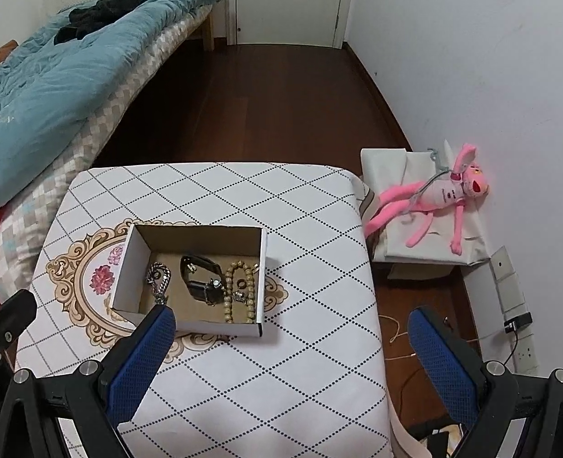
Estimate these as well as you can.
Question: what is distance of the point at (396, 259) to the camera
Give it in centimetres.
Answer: About 67.7 centimetres

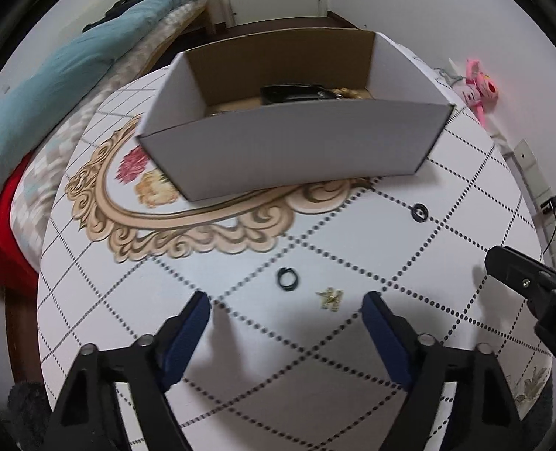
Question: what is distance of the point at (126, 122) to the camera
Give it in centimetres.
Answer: About 21.9 centimetres

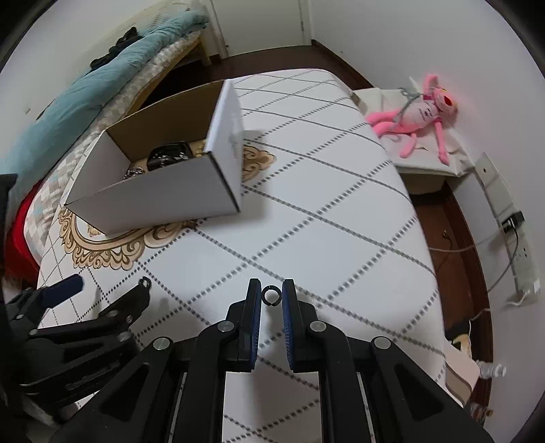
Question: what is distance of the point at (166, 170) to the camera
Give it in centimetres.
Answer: About 11.8 centimetres

